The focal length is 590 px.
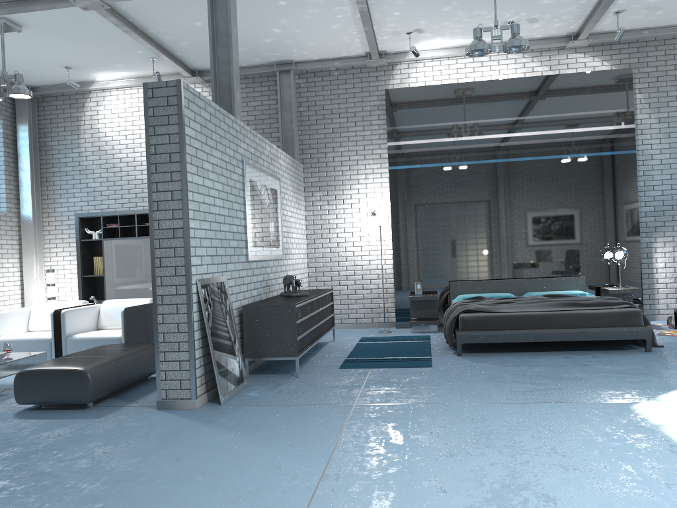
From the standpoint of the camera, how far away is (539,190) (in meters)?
8.25

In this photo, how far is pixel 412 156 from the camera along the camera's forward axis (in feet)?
27.9

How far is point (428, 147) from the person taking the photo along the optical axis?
8469 millimetres

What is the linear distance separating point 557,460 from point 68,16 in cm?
680

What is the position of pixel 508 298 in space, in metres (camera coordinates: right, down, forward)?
(2.08, 0.55, 7.20)

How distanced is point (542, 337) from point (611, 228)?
2.97 m

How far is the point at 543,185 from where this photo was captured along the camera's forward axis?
27.0ft

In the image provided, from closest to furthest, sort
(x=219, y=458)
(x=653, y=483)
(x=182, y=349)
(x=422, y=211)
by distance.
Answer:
1. (x=653, y=483)
2. (x=219, y=458)
3. (x=182, y=349)
4. (x=422, y=211)

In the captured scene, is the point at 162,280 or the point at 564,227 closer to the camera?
the point at 162,280

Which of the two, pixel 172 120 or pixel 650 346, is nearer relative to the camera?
pixel 172 120

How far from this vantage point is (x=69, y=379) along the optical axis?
4546 millimetres

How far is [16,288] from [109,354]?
517 cm

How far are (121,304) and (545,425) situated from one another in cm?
507

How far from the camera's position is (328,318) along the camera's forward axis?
7222mm

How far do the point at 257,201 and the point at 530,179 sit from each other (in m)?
4.11

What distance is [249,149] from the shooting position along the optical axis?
615 centimetres

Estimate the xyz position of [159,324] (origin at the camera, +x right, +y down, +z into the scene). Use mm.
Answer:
(-1365, 538, 4477)

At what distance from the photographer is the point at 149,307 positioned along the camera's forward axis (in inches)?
265

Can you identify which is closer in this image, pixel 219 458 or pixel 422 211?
pixel 219 458

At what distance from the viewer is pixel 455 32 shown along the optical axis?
7.79m

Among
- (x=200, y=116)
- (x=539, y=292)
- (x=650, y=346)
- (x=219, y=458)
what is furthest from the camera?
(x=539, y=292)

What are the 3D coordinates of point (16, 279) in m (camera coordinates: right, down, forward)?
(-5.06, 0.40, 9.23)

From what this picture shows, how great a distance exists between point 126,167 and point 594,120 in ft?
23.1
